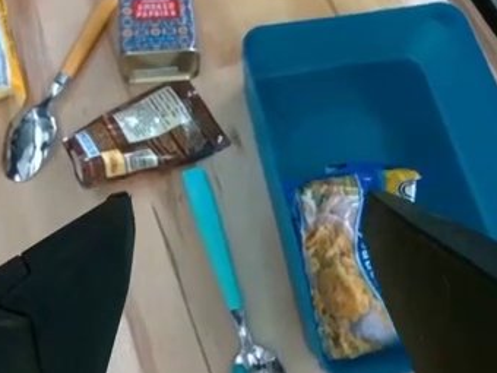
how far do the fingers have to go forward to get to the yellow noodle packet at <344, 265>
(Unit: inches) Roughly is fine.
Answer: about 7 inches
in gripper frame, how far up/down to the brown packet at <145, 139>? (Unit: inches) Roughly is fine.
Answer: 3 inches down
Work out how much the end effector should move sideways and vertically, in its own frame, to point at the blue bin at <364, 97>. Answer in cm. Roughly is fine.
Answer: 12 centimeters right, 6 centimeters down
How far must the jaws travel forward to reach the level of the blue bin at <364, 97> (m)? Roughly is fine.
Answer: about 0.31 meters
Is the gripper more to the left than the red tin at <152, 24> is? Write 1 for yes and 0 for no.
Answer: 0
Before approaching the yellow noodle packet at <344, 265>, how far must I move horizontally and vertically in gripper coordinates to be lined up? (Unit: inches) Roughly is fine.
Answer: 3 inches right, 6 inches down
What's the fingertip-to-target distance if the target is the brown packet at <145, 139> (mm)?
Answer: about 280 millimeters
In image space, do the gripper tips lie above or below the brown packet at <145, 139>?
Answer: below
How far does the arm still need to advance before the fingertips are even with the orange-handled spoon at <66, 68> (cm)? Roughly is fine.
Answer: about 31 centimeters
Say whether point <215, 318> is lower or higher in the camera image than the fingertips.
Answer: lower
